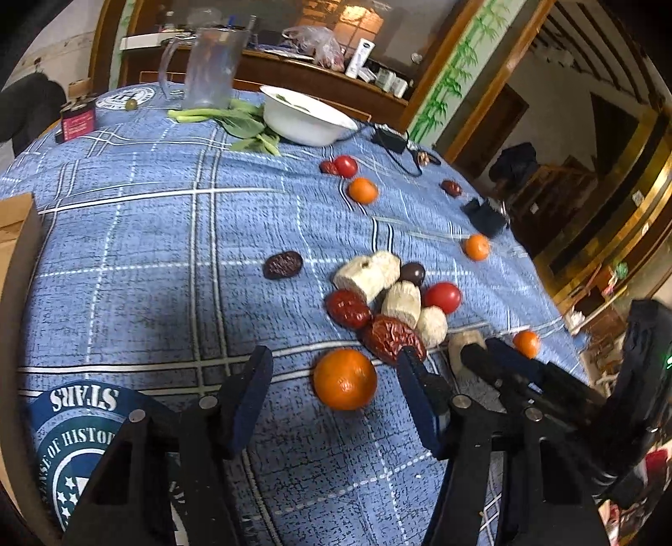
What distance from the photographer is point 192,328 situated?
12.6 cm

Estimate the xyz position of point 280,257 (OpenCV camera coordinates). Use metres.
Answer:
(-0.035, -0.017, 0.164)

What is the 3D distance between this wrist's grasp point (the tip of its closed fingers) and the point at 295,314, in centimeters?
4.2

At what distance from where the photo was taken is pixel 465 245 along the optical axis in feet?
1.05

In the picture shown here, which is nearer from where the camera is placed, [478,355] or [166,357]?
[166,357]

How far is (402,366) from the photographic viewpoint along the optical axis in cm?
10.9

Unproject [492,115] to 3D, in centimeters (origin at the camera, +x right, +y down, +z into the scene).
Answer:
(276.5, -293.0, 318.2)

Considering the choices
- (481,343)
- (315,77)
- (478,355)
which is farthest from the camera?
(315,77)

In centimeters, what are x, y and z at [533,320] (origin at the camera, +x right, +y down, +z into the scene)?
(28.4, 5.4, 28.6)

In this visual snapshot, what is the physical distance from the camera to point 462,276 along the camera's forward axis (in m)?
0.24

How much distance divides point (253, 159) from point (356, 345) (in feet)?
0.64

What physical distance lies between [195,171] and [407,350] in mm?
227

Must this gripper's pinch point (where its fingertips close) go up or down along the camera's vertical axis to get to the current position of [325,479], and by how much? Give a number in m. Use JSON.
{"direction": "down", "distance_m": 0.064}

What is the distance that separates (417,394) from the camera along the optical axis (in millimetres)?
85

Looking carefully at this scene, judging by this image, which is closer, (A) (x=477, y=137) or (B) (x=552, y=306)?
(B) (x=552, y=306)

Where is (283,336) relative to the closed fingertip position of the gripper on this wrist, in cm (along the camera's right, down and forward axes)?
(-3.0, -0.4, 1.6)

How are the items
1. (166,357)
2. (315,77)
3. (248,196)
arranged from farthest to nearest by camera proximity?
(315,77) → (248,196) → (166,357)

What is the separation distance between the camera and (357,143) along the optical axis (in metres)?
0.40

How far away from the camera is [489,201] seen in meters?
0.36

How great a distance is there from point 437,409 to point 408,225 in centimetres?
24.5

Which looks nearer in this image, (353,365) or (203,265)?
(353,365)

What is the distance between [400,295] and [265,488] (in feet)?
0.47

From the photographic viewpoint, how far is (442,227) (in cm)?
32.2

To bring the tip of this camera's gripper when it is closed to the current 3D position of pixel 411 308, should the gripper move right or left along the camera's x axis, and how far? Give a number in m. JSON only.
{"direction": "right", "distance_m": 0.052}

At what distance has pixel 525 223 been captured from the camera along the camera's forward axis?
103.33 inches

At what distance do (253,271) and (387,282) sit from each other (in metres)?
0.10

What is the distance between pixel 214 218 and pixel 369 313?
0.439 ft
